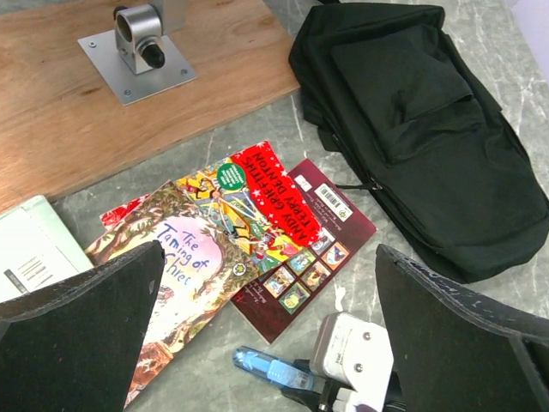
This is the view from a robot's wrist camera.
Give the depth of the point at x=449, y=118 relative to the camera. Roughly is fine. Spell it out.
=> Fifty-six centimetres.
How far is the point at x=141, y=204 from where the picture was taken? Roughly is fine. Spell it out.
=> Thirty-seven centimetres.
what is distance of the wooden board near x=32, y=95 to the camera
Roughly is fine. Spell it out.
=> Thirty-nine centimetres.
